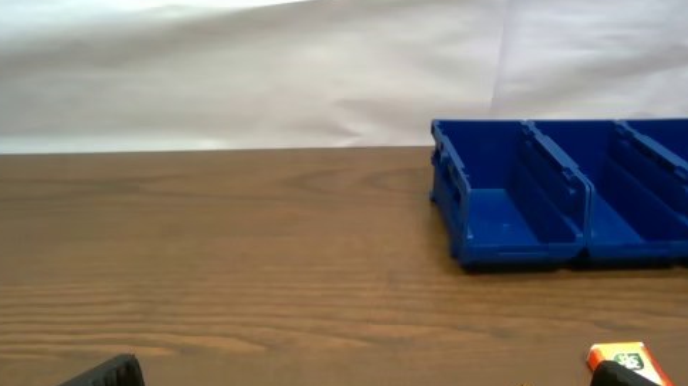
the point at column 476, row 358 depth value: 304 millimetres
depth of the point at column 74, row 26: 537 millimetres
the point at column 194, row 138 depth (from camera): 599 millimetres
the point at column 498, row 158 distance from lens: 483 millimetres
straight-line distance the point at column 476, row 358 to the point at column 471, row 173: 236 millimetres
